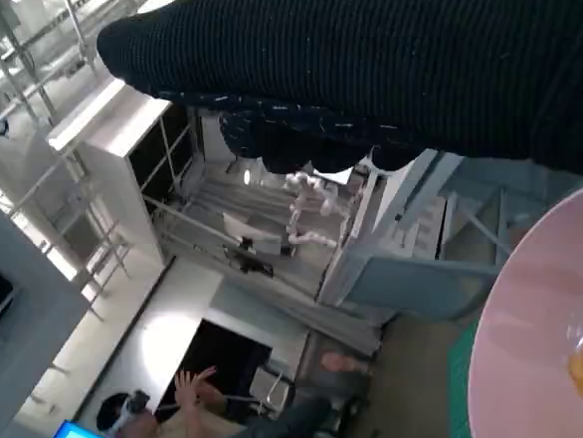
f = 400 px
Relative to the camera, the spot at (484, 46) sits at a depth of 6 cm.
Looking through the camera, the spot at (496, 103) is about 6 cm away.
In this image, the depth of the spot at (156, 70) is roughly 8 cm.
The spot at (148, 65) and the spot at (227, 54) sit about 2 cm from each other.
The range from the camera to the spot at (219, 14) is 7 cm.
